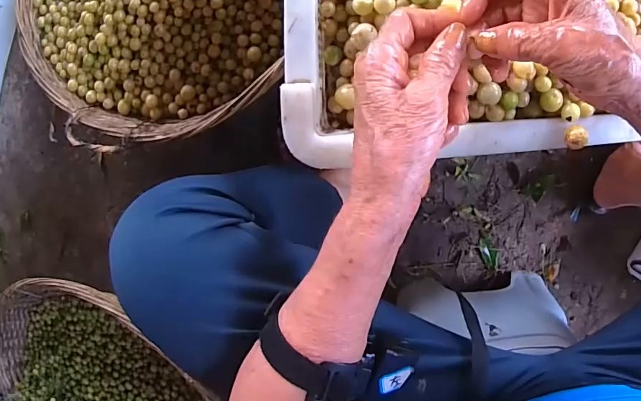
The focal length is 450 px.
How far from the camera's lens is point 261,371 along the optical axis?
0.267 m

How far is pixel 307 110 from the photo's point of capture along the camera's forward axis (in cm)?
30.9

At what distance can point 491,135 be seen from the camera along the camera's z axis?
318 mm

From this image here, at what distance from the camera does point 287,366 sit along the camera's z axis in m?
0.261

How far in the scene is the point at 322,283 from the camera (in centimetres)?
24.9

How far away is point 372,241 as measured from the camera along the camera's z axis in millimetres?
233

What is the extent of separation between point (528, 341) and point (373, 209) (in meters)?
0.365

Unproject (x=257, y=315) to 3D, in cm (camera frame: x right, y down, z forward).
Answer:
(-4.6, 7.8, 29.4)

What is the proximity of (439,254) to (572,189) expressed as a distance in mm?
246

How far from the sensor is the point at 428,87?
216mm

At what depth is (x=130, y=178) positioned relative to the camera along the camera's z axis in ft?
2.378

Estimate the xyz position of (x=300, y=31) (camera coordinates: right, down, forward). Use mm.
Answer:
(-19, -126, 322)

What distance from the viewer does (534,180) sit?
2.161 feet

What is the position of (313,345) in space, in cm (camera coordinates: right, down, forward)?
(-0.8, 8.4, 25.0)

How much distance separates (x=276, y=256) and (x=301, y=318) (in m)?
0.081

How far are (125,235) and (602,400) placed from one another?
0.393 metres
